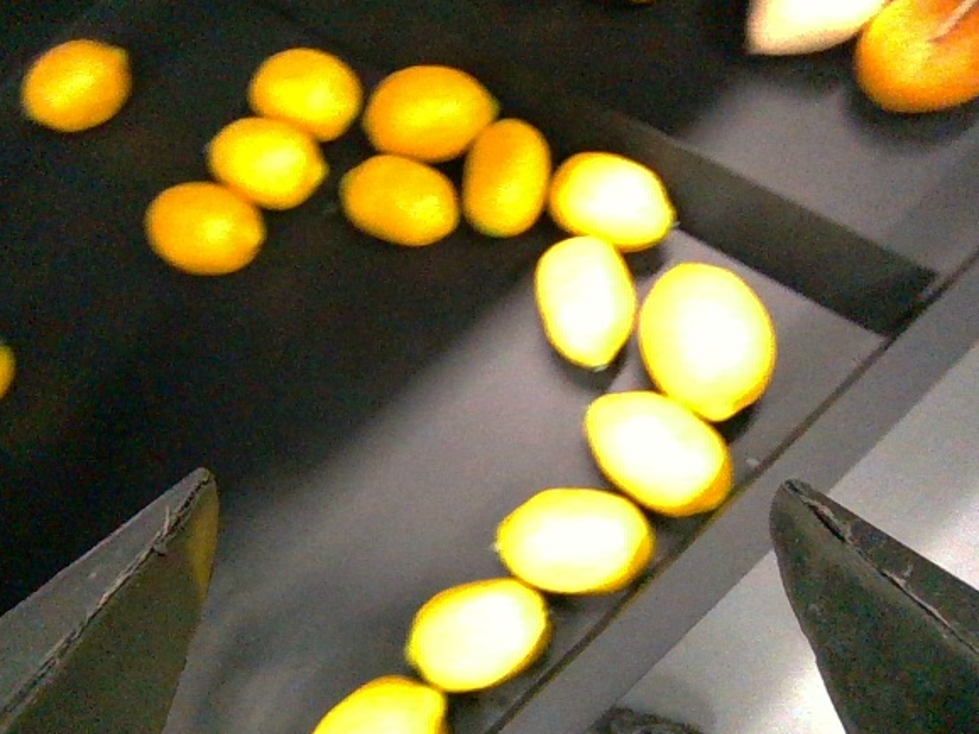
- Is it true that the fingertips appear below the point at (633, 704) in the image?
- No.
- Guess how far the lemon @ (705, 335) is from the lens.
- Looks like 34.4 centimeters.
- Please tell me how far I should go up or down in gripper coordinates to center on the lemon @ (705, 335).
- The gripper should go 9.7 centimeters down.
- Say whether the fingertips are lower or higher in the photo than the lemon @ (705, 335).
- In the photo, the fingertips appear lower than the lemon @ (705, 335).
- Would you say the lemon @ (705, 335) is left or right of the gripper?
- Pretty sure it's right.
